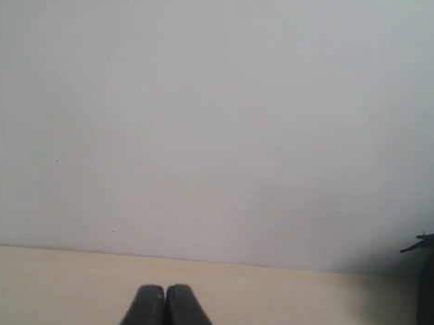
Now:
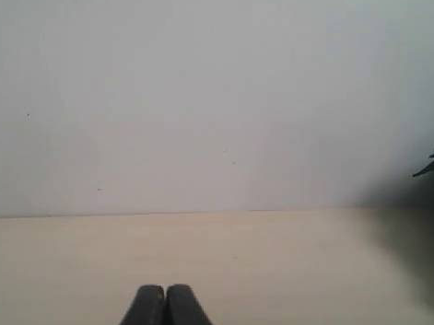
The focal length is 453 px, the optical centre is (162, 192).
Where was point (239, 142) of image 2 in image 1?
[241, 204]
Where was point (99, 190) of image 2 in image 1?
[112, 232]
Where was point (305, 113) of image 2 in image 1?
[303, 185]
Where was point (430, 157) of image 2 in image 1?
[417, 238]
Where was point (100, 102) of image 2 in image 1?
[120, 158]
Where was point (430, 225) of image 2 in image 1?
[411, 299]
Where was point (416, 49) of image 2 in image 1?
[410, 140]
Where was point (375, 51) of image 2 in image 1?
[371, 138]
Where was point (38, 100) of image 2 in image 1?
[65, 151]
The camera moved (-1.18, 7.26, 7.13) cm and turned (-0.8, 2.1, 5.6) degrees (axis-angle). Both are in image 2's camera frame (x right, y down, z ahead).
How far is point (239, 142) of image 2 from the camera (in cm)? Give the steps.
In image 1: (241, 204)
Lens distortion: small
With the camera's turn undone = (241, 204) rotated by (0.8, -2.1, -5.6) degrees = (224, 191)
Shift in y = 191 - 142 = 49 px
Pixels from centre = 191 - 192 = -1 px
Depth = (focal length * move down - pixels from centre * move ahead) / shift = (453 * 7.26 - (-1) * 7.13) / 49 = (3288.78 - (-7.13)) / 49 = 3295.91 / 49 = 67.3 cm
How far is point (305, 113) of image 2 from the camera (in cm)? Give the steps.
In image 1: (303, 185)
Lens distortion: small
With the camera's turn undone = (303, 185) rotated by (0.8, -2.1, -5.6) degrees = (283, 166)
Shift in y = 166 - 113 = 53 px
Pixels from centre = 166 - 192 = -26 px
Depth = (focal length * move down - pixels from centre * move ahead) / shift = (453 * 7.26 - (-26) * 7.13) / 53 = (3288.78 - (-185.38)) / 53 = 3474.16 / 53 = 65.6 cm
